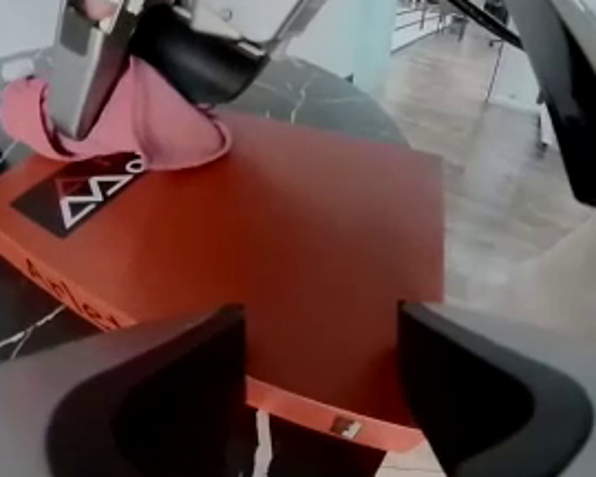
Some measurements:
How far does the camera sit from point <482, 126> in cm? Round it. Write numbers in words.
one hundred eighty-one centimetres

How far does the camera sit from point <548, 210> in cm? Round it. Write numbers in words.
one hundred thirty-one centimetres

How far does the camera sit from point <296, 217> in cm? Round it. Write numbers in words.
sixteen centimetres

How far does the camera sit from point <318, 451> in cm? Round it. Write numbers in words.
twelve centimetres

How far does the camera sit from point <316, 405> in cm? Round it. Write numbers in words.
eleven centimetres

